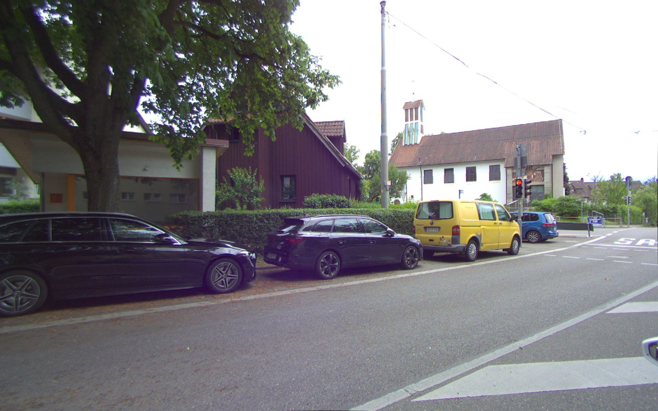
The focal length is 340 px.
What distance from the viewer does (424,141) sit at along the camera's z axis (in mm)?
58970

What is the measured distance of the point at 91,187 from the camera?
762 centimetres

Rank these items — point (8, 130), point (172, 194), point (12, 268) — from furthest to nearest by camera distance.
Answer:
point (172, 194) → point (8, 130) → point (12, 268)

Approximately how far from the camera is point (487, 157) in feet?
162

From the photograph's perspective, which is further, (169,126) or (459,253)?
(459,253)

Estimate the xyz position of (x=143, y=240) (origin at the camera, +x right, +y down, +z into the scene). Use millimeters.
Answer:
(-3120, 524, 5605)

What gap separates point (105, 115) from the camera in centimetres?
768

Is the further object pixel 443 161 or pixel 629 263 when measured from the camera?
pixel 443 161

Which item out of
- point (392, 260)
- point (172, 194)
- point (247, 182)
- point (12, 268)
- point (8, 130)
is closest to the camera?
point (12, 268)

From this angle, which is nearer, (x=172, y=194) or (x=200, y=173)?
(x=200, y=173)

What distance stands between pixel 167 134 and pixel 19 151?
7.35 metres

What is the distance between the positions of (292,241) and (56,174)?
10.7 meters

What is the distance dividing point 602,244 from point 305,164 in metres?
14.3

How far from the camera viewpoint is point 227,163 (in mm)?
17233

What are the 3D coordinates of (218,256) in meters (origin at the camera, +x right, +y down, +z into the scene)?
(-2.09, 0.86, 6.24)

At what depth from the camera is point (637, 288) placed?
21.7ft

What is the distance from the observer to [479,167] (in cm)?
5064

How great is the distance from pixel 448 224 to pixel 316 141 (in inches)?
365

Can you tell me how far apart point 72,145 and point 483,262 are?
430 inches

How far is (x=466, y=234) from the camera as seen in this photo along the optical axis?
34.9 feet

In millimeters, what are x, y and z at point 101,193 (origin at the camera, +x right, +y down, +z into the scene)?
(-5227, -316, 7654)

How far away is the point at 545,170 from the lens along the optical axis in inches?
1744

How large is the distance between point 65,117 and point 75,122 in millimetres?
935
